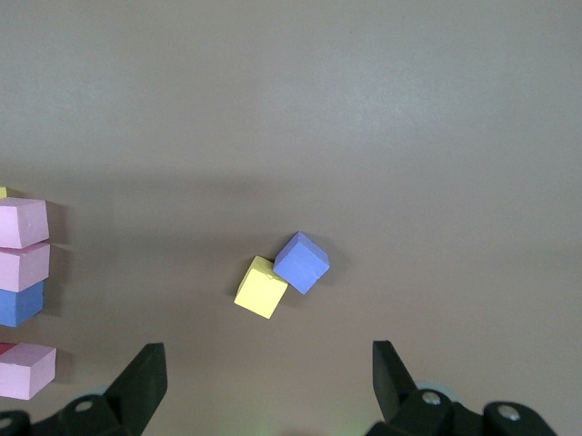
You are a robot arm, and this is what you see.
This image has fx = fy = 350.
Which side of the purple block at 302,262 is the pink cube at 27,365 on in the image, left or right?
Left
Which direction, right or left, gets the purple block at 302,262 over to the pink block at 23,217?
Left
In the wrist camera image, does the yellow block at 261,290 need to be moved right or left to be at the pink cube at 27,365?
Left
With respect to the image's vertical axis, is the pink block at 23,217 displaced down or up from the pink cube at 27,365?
Up
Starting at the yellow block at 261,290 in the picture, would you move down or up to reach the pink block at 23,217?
Up
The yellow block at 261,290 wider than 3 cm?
Yep
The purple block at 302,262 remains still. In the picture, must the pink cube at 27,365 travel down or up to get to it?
Up
